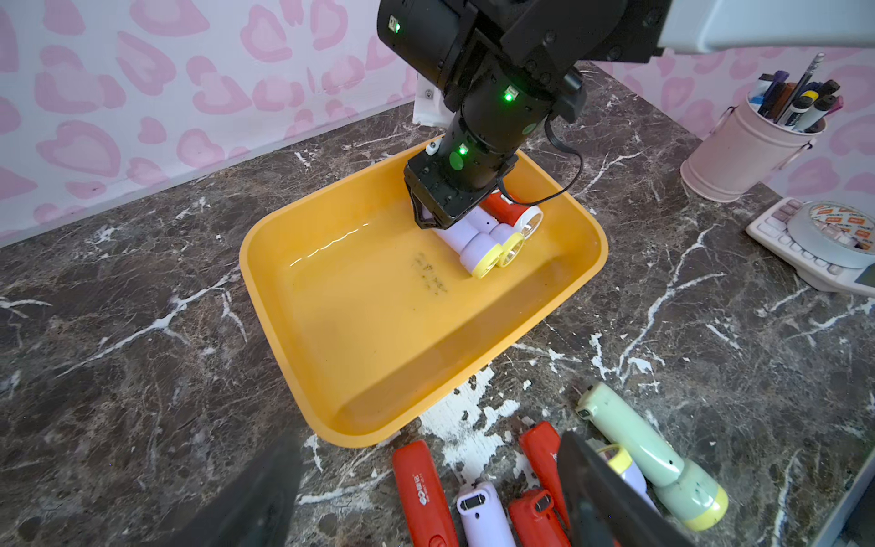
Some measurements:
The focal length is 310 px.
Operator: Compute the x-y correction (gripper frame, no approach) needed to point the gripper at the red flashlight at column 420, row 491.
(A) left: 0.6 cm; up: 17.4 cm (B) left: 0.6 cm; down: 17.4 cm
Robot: B
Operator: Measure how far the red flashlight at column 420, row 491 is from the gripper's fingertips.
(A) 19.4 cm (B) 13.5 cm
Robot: A
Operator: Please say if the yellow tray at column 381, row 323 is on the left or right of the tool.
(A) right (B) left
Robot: B
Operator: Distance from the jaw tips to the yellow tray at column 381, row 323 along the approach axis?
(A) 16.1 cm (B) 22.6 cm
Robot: B
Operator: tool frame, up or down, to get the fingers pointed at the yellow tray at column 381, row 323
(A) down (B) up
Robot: A
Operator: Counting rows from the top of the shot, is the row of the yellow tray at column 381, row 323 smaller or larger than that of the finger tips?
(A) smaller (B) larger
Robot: A
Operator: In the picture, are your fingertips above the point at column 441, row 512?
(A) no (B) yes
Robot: B
